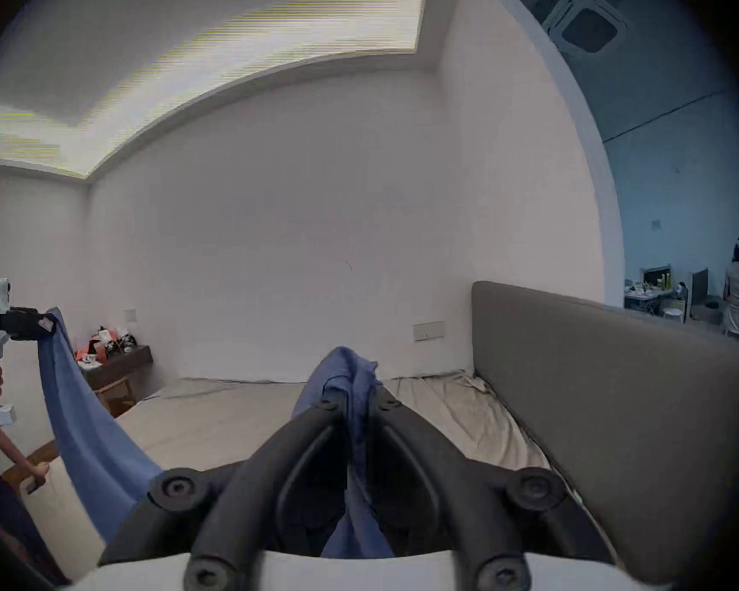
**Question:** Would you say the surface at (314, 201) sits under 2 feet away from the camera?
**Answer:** Nope.

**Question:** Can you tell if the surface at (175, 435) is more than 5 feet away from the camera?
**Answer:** Nope.

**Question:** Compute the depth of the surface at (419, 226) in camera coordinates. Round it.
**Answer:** Roughly 4 feet from the viewpoint.

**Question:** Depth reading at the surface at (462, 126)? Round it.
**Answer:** 3 feet from the camera.

